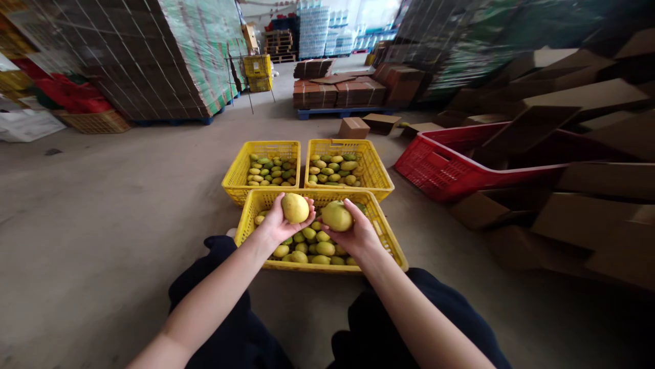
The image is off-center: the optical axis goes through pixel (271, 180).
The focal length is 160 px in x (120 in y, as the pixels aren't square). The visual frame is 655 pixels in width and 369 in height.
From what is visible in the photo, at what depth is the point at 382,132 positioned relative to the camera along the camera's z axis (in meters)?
1.440

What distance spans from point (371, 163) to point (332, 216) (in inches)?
28.54

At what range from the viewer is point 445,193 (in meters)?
0.877

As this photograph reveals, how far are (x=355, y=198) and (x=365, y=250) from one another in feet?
1.626

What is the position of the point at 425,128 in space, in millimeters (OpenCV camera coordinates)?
(1189, -532, 1252)

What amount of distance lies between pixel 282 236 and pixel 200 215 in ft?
2.536

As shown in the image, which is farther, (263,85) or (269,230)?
(263,85)

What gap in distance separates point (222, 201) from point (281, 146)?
0.585 meters

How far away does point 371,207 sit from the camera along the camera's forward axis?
0.625 metres

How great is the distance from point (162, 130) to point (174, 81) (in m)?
0.805

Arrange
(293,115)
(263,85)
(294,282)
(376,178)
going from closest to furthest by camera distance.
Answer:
(294,282) < (376,178) < (293,115) < (263,85)

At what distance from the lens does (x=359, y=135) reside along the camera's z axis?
1230mm

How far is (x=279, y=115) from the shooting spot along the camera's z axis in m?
1.905

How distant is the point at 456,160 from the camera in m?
0.764

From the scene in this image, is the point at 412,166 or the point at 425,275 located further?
the point at 412,166

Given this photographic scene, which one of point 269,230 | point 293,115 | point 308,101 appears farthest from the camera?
point 293,115

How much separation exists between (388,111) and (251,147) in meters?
1.675

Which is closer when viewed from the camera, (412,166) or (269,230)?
(269,230)

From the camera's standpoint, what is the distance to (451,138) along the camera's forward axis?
1.036 meters

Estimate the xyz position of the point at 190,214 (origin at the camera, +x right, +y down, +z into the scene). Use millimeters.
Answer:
(-463, 260, 926)

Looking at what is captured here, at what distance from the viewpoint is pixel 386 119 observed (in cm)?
144.2

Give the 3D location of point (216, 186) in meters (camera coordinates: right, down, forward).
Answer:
(-0.368, 0.048, 1.094)

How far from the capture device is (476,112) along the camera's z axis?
4.033ft
